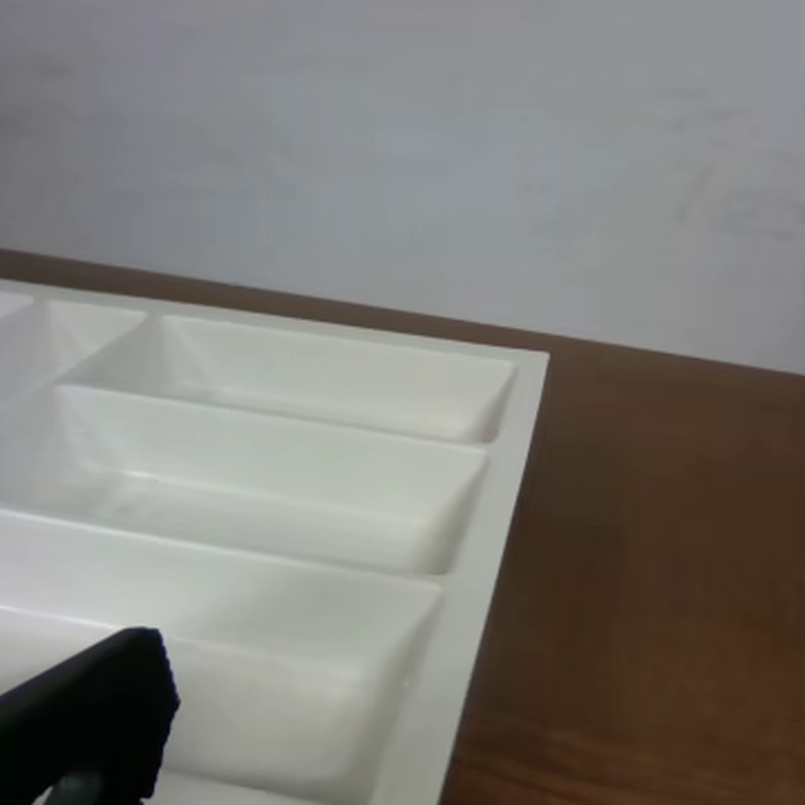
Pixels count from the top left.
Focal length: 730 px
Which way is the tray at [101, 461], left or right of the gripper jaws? Left
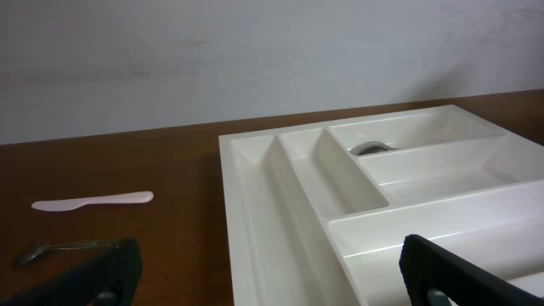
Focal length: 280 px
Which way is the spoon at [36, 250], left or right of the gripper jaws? Left
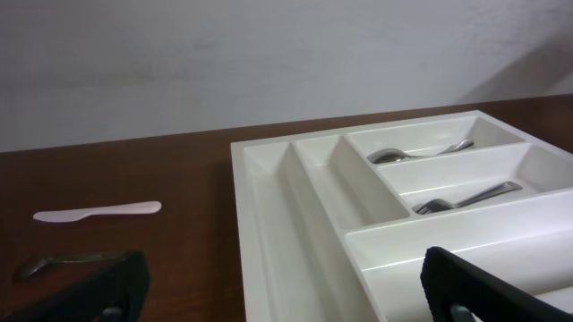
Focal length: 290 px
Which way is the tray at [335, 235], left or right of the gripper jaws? Right
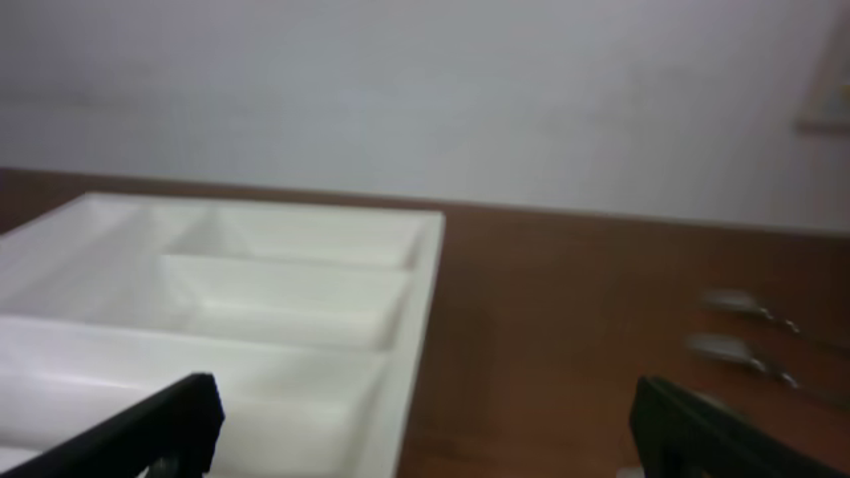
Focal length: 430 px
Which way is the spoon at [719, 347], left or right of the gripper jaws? Right
